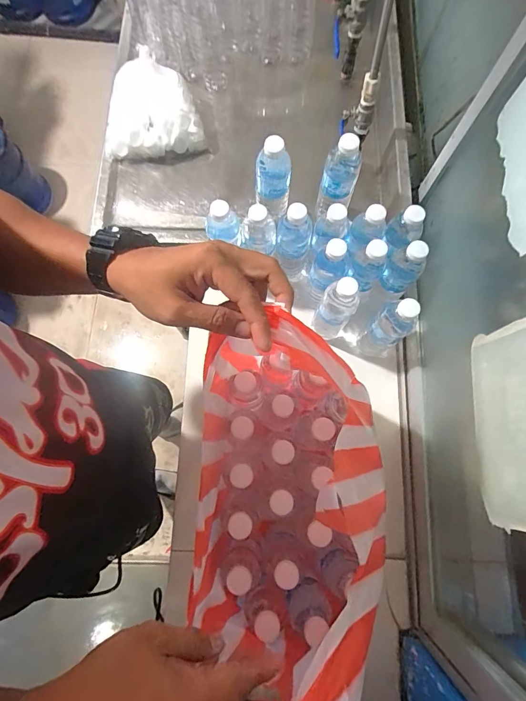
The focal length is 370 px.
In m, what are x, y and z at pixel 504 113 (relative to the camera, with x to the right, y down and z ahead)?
(0.320, -0.314, 0.492)

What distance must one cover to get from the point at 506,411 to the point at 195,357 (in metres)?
0.514

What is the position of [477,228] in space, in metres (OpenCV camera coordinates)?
(0.363, -0.206, 0.631)

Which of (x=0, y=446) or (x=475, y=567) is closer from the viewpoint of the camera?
(x=0, y=446)

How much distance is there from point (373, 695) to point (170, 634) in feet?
1.612

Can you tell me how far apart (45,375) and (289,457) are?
316mm

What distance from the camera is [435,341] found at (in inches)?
27.36

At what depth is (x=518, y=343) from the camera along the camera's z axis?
43.0 cm

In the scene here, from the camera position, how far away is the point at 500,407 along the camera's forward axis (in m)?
0.458

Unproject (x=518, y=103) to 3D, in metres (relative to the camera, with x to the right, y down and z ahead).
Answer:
(0.330, -0.319, 0.480)

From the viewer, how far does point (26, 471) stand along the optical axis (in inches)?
13.26

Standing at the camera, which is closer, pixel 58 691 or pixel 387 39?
pixel 58 691

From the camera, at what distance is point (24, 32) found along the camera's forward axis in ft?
6.318

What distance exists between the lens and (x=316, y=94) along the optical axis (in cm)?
90.9

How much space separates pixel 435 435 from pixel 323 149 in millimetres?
707

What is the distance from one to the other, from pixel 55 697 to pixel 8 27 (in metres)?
2.782

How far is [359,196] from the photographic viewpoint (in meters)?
0.796

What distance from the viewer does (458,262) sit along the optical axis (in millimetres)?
654

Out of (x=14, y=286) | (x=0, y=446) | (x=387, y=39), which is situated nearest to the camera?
(x=0, y=446)

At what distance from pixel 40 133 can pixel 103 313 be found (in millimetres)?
980

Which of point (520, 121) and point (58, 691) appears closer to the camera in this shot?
point (58, 691)

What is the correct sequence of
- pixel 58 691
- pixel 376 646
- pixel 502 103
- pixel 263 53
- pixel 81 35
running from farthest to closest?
pixel 81 35 > pixel 263 53 > pixel 376 646 > pixel 502 103 > pixel 58 691

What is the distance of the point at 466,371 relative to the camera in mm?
617
